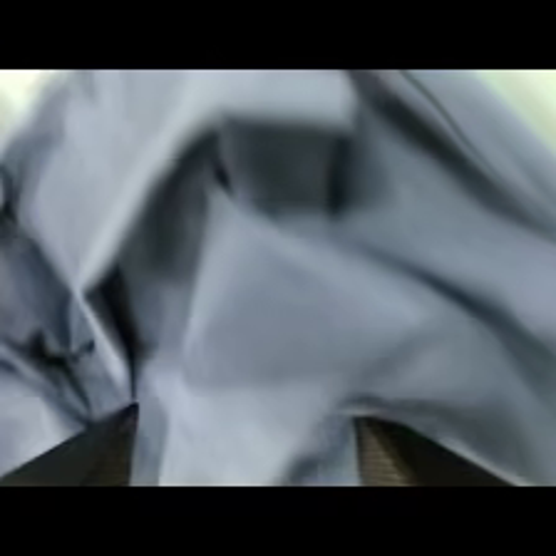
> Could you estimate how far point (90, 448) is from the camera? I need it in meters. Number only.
0.154
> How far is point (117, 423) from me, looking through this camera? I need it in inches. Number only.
6.8
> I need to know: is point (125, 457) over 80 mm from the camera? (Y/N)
Y
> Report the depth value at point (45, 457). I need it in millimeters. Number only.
146
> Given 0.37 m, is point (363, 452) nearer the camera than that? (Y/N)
Y
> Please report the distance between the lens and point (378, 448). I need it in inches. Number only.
6.7
